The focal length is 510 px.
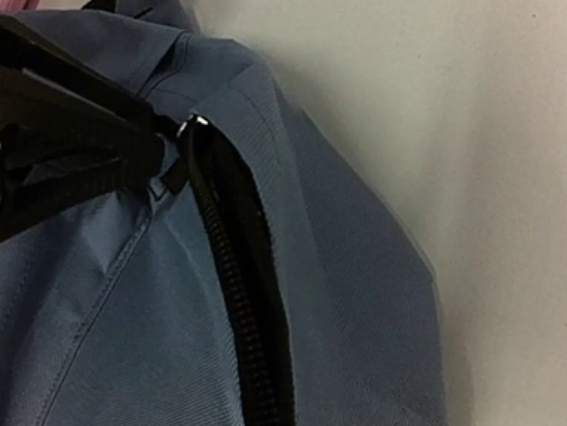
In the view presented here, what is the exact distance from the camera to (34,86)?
14.7cm

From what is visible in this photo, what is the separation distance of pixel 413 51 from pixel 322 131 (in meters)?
0.06

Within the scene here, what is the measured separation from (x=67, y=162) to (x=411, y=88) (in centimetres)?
14.4

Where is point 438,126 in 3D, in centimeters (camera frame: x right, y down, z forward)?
(6.4, -3.6, 20.4)

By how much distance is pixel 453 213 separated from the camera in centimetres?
19.4

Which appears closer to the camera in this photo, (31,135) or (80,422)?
(31,135)

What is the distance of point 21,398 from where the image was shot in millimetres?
228

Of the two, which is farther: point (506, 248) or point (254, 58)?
point (254, 58)

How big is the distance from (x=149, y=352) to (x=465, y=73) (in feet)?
0.60

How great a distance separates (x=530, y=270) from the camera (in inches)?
6.95

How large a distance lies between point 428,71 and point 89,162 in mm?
145

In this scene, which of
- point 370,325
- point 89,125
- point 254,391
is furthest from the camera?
point 370,325

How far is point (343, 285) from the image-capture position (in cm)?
18.7

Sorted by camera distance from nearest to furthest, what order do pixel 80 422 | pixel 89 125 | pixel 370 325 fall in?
pixel 89 125 < pixel 370 325 < pixel 80 422

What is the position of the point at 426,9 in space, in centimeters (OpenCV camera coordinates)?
(6.6, -9.4, 21.8)

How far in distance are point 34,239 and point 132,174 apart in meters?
0.09

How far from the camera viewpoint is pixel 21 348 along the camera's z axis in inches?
9.20

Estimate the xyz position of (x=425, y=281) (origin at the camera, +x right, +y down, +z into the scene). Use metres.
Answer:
(0.054, 0.026, 0.188)

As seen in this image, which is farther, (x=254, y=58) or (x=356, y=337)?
(x=254, y=58)

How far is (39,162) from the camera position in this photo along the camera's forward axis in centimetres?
17.3

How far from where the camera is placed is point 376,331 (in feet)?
0.59

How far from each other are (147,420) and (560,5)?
0.26 meters

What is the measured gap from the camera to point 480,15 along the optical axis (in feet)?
0.68
